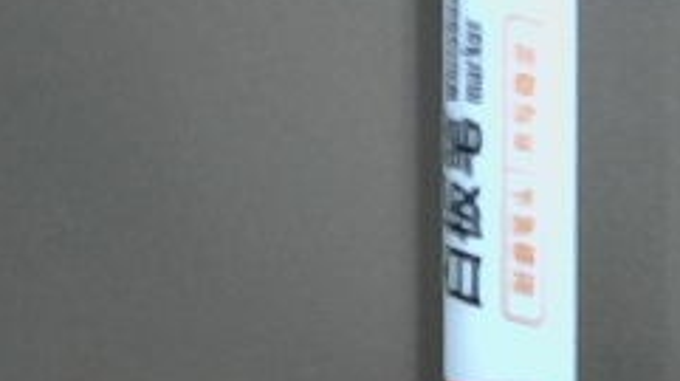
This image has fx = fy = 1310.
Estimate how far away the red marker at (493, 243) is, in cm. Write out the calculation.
True span ≈ 1.4 cm
Edges: (443, 244), (575, 243)
Span in pixels = √((575 - 443)² + (244 - 243)²) = 132 px
Distance from the camera = focal length × true span / span in pixels = 1310 × 1.4 / 132 = 13.9 cm
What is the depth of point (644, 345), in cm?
15.5
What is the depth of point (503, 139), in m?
0.137
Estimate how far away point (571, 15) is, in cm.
14.0
